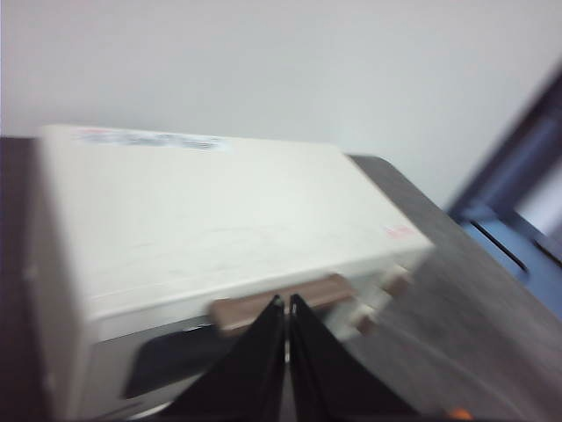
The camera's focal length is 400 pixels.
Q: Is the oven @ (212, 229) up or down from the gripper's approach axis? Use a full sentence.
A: In gripper coordinates, pointing straight at the oven @ (212, 229) requires the gripper to move down.
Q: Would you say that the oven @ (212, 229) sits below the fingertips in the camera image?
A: No.
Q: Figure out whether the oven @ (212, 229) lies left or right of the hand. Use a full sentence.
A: The lateral correction needed for the oven @ (212, 229) is to the left.
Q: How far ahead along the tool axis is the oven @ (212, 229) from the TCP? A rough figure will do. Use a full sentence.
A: Along the tool axis, the oven @ (212, 229) sits beyond the tool tip by 19 centimetres.
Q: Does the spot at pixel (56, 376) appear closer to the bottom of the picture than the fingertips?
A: Yes.
